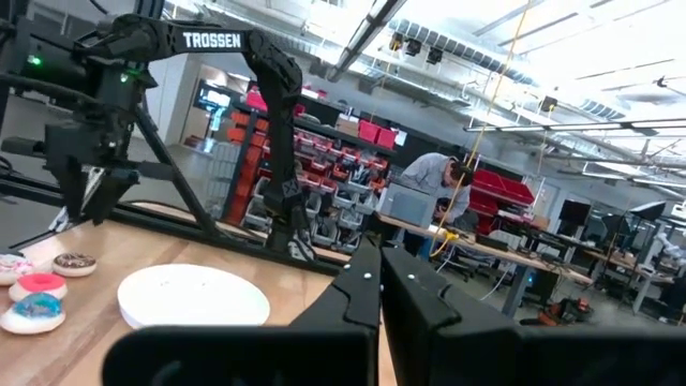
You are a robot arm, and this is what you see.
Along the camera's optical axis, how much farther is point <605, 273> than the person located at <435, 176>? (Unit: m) 1.73
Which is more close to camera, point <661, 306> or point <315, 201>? point <315, 201>
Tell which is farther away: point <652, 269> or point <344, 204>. point <652, 269>
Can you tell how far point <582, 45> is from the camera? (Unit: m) 3.48
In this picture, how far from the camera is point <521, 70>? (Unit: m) 3.99
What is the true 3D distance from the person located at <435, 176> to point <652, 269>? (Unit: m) 3.42
